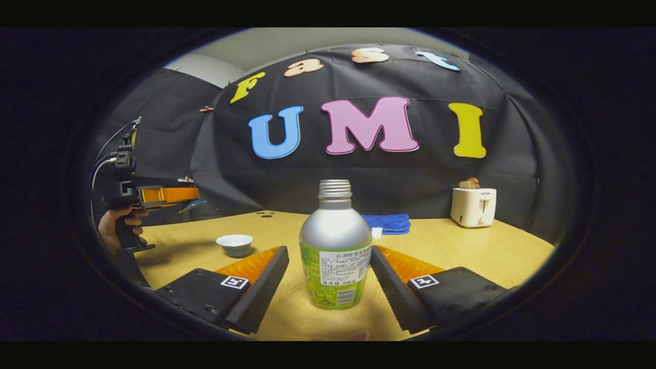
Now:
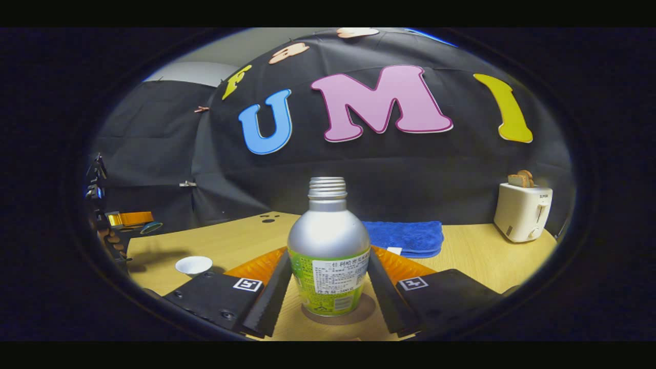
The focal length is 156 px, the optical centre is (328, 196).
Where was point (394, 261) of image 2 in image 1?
on the gripper
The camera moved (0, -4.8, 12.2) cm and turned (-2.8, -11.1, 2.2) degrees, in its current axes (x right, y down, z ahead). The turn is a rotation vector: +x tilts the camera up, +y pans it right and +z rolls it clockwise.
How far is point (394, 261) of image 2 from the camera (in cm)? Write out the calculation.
Same point in image 1: it moves with the camera, so can't triangulate
Estimated depth ~ 10.7 cm
